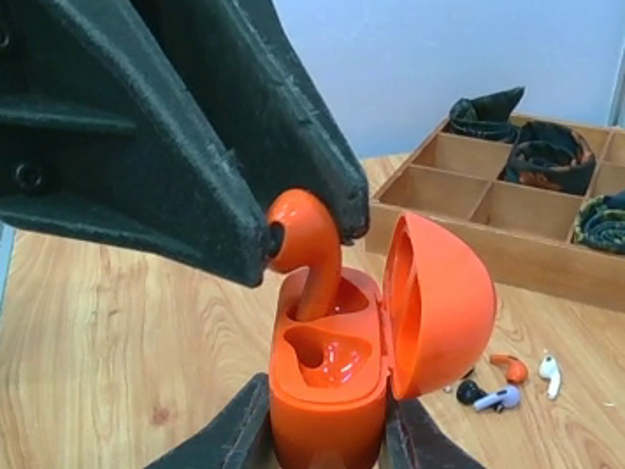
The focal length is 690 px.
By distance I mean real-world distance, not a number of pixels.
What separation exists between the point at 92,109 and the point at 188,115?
2.6cm

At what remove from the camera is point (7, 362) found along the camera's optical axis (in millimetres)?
506

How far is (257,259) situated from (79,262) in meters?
0.541

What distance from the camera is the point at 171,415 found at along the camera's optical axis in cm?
45.2

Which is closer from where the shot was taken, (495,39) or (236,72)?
(236,72)

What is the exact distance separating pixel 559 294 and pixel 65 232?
18.77 inches

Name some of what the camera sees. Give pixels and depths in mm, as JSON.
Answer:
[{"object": "open case", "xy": [432, 304], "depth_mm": 107}, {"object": "earbud", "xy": [308, 253], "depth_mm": 122}]

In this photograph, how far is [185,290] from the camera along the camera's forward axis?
0.576 meters

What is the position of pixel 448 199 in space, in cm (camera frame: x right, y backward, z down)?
(13.0, -65.1, -3.3)

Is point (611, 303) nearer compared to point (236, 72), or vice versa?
point (236, 72)

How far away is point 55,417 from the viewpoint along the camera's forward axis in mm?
455

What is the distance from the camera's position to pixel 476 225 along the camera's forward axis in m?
0.555

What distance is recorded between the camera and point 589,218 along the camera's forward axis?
560 mm

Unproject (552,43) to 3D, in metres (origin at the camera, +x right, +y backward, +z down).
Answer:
(0.282, -0.806, -0.224)

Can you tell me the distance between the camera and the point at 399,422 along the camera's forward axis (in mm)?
111

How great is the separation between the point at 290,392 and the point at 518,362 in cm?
38.7

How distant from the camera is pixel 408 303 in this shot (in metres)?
0.118

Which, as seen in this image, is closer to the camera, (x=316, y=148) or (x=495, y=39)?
(x=316, y=148)
